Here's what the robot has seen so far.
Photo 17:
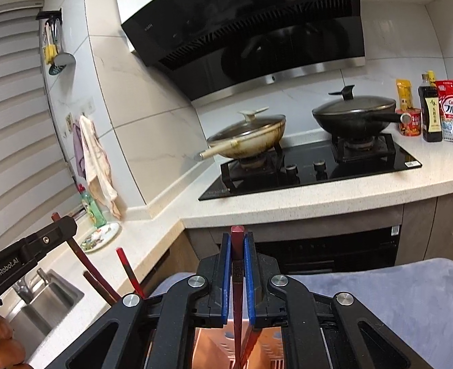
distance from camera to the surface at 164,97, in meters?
0.896 m
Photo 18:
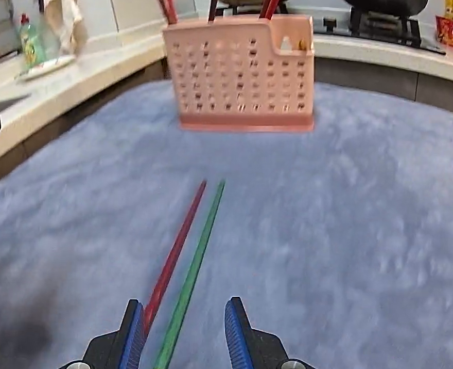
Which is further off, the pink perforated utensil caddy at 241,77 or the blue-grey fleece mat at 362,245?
The pink perforated utensil caddy
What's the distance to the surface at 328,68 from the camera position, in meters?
0.727 m
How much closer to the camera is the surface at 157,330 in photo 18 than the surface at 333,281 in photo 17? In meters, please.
0.138 m
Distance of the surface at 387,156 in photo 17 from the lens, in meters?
0.537 m
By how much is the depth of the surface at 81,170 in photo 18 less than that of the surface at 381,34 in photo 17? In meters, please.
0.231 m
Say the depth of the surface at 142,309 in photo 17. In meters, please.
0.061 m
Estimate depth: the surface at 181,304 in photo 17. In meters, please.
0.063 m
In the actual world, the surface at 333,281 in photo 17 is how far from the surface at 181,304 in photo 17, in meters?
0.366 m
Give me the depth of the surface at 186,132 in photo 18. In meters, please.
0.425 m
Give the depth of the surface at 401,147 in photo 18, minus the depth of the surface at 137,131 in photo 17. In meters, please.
-0.366 m
